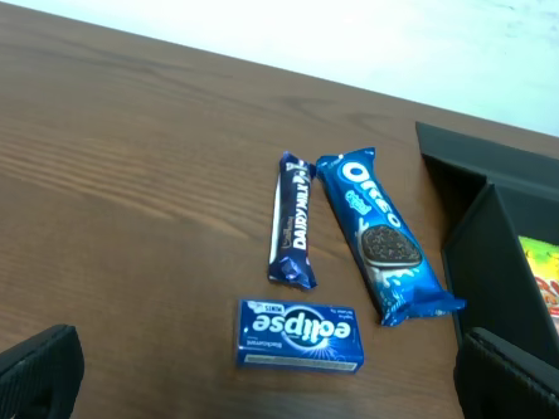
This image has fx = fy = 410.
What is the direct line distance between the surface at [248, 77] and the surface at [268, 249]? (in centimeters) roughly 31.1 centimeters
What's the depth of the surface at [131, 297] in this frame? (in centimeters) 26.7 centimeters from the camera.
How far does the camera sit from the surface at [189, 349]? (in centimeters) Around 25.0 centimeters.
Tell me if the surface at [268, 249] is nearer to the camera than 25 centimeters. no
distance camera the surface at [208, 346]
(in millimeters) That's 254 millimeters.
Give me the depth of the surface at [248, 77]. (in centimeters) It's about 55.0 centimeters away.
